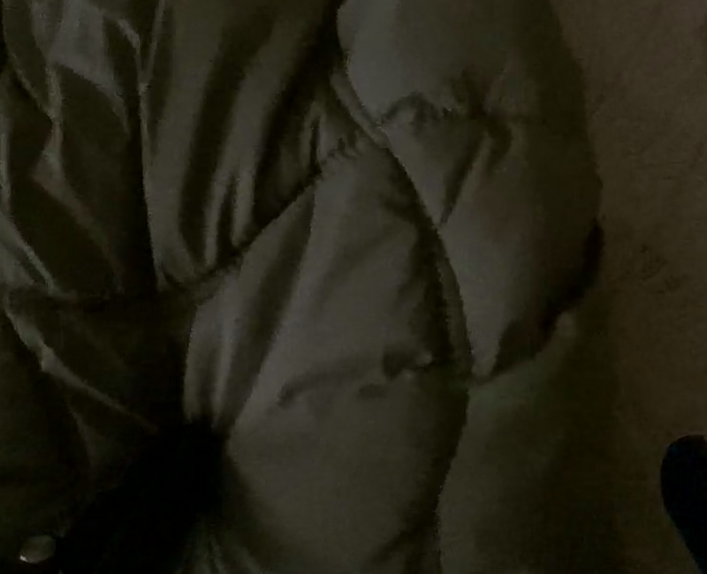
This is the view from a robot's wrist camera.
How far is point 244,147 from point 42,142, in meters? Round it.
0.05 m.
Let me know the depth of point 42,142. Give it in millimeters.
108 mm.
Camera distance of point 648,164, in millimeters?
126 mm.
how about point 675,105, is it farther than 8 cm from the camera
Yep.
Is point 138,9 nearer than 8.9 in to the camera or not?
Yep.
